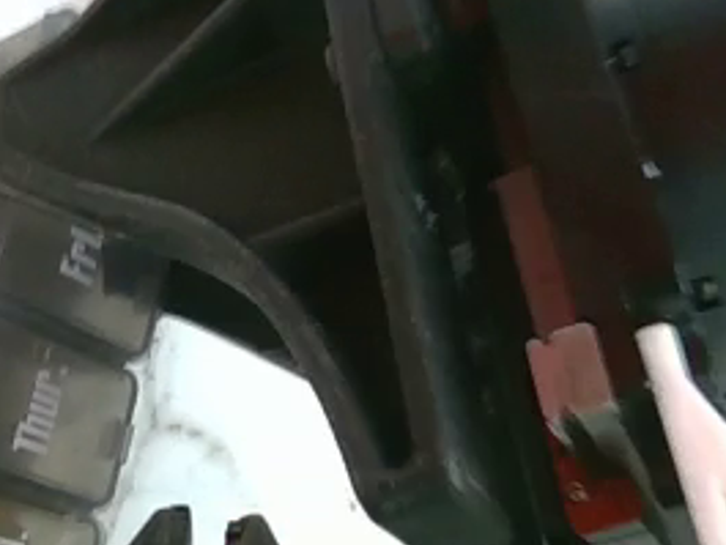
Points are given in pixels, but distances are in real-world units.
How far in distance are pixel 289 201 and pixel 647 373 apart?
0.168 feet

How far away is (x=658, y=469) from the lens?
10.9 cm

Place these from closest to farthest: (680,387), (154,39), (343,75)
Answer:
(680,387), (343,75), (154,39)

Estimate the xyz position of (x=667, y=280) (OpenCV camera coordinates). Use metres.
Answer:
(0.029, 0.001, 0.106)

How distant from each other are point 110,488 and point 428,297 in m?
0.104

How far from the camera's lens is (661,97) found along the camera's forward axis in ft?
0.415

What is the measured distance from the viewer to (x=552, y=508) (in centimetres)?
11.6

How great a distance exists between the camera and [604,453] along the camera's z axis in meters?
0.110

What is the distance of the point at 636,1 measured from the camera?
13.3 cm

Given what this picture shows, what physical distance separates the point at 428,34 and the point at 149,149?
49 mm

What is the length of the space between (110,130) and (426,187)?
0.059 metres

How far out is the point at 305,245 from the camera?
0.123 meters

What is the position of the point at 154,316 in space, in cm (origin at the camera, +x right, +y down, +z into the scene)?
(-3.9, 0.8, 19.9)

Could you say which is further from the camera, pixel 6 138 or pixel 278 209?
pixel 6 138

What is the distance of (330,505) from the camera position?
278 millimetres

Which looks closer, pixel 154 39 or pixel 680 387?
pixel 680 387

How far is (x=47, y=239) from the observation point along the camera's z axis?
0.600 feet

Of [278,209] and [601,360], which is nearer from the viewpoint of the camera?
[601,360]

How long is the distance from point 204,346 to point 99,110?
93 millimetres

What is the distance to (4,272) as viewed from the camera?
0.177 m

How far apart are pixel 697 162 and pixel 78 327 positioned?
10.9 cm

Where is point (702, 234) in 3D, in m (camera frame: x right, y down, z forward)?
(0.038, -0.004, 0.126)

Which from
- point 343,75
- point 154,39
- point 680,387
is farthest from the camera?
point 154,39
